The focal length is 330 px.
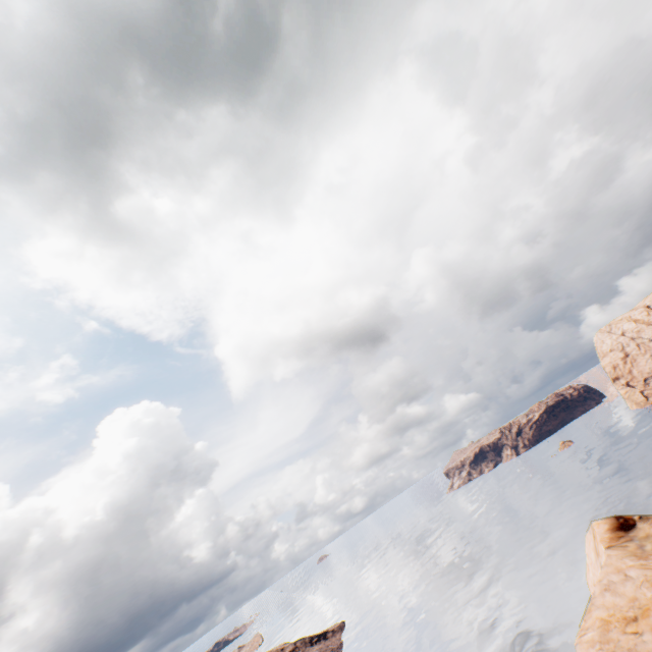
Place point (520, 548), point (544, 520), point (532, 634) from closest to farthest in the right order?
point (532, 634)
point (520, 548)
point (544, 520)

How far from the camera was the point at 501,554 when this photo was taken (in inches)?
3004

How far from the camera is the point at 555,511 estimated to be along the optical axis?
79.1 m

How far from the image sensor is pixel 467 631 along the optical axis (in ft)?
188

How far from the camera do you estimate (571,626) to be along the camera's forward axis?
43.6 metres

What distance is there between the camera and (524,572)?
6322 cm

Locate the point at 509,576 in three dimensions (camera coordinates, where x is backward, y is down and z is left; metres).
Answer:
(-65.12, 49.96, -36.73)

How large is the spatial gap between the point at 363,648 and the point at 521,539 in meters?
45.3

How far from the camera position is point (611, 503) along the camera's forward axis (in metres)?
66.1

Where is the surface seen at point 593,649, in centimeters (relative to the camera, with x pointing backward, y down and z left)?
(-1155, 1146, -947)

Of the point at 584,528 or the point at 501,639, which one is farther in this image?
the point at 584,528

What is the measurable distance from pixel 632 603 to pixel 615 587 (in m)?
1.10

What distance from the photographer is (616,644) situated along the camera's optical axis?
11000 mm

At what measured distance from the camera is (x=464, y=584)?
74.5m

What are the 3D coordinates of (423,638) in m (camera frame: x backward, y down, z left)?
(-64.19, 61.48, -19.16)

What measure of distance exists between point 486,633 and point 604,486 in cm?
4586

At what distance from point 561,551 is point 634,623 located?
68.7 meters

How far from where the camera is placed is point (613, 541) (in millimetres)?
15312

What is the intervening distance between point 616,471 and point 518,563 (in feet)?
116

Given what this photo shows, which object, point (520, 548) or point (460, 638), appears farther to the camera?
point (520, 548)

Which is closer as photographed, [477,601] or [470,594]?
[477,601]

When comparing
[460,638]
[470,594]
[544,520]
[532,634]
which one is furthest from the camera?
[544,520]

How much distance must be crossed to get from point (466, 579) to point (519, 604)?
2463cm
